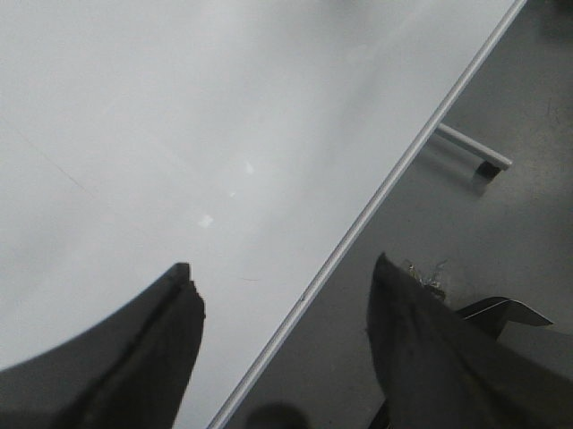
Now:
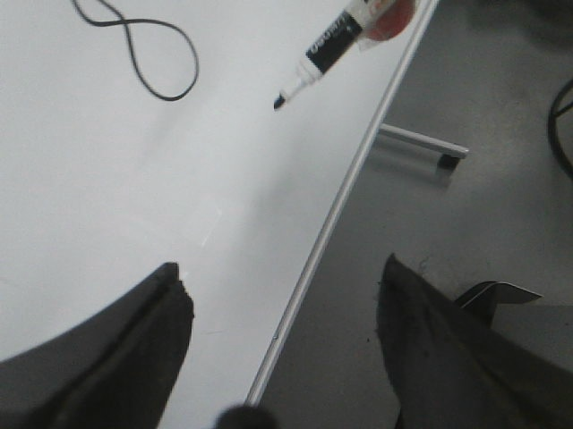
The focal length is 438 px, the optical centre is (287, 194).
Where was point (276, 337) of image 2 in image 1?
[300, 302]
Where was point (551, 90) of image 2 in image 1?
out of view
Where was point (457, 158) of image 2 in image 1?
[498, 168]
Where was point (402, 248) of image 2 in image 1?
[422, 246]
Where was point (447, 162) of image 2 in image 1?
[487, 170]
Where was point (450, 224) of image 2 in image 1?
[476, 233]
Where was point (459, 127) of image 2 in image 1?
[507, 138]
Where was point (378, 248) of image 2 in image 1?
[398, 242]
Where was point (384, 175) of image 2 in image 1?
[420, 171]
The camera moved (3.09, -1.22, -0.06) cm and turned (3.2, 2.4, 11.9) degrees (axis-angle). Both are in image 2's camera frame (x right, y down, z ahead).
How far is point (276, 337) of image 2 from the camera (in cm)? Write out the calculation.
Same point in image 1: (300, 302)
Lens distortion: small
Without the rotation = (300, 302) rotated by (-3.2, -2.4, -11.9) degrees = (307, 325)
Parallax in x = 307 - 276 = 31 px
Pixels from centre = 307 - 287 = 20 px
Depth = (focal length * move right - pixels from centre * move ahead) / parallax = (438 * 3.09 - 20 * (-0.06)) / 31 = (1353.42 - (-1.2)) / 31 = 1354.62 / 31 = 43.7 cm
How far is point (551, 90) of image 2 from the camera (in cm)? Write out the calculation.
Same point in image 1: out of view, so can't triangulate
Estimated depth ≈ 133.5 cm
